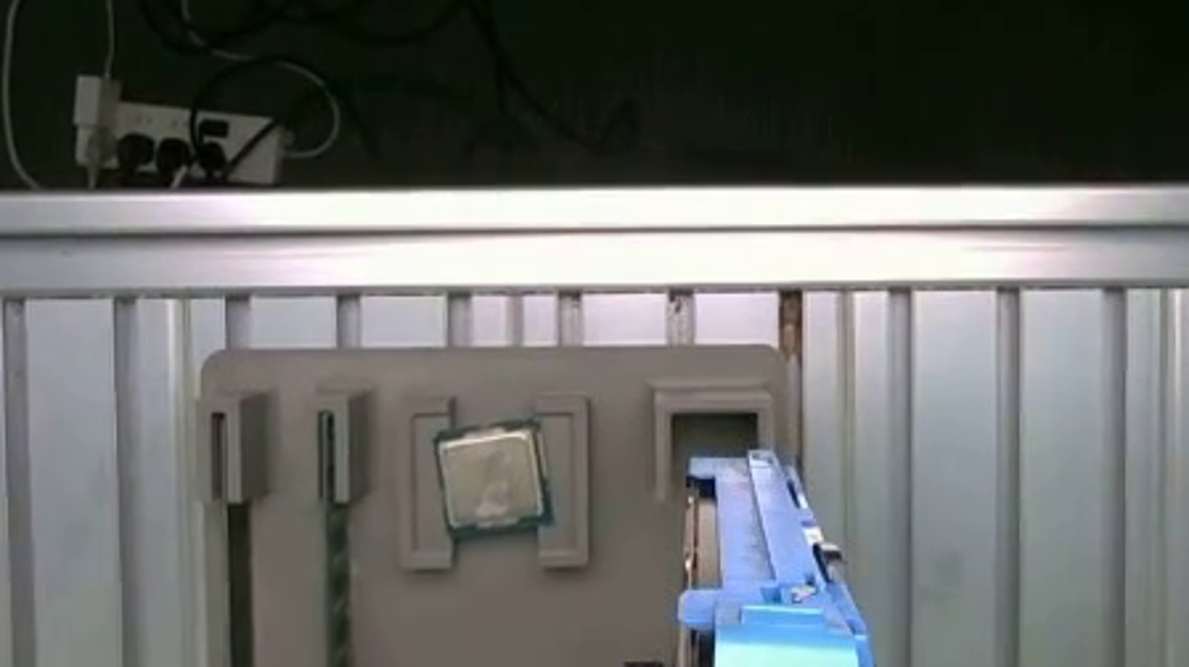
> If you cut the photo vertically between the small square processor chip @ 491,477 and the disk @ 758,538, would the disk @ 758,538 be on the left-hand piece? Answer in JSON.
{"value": "no"}
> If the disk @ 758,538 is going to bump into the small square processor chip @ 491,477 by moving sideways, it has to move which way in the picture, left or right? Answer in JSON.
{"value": "left"}
